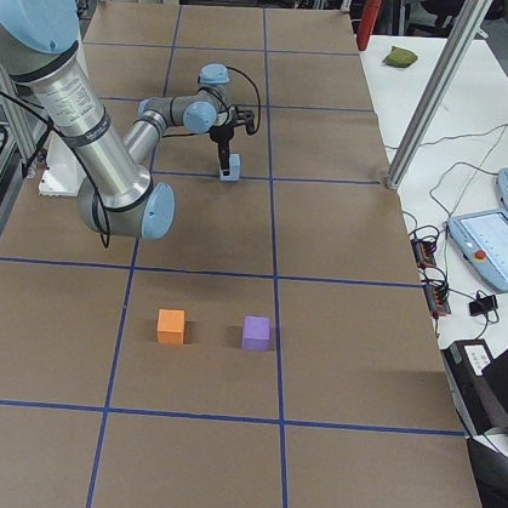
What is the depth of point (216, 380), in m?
1.057
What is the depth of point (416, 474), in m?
0.938
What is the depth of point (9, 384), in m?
1.050
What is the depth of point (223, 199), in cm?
139.9
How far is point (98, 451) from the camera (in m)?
0.965
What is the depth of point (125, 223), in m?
0.903
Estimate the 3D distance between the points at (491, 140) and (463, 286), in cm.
74.8
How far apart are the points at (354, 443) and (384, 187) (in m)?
0.829
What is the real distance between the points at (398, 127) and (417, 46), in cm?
67.1
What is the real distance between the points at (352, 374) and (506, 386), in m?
0.311
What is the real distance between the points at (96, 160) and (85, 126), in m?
0.062
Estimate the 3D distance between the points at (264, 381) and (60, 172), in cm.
92.4
